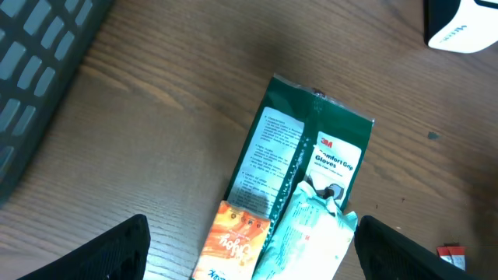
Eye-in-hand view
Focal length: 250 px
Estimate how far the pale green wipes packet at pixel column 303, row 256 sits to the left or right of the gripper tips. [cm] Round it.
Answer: 5 centimetres right.
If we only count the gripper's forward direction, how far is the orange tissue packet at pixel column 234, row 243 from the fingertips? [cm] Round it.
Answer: 10 centimetres.
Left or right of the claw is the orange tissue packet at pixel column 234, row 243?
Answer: Left.
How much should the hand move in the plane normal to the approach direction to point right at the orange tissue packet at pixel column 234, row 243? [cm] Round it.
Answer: 1 centimetre left / 12 centimetres down.
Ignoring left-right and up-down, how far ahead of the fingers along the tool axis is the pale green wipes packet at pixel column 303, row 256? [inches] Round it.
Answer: 4 inches.
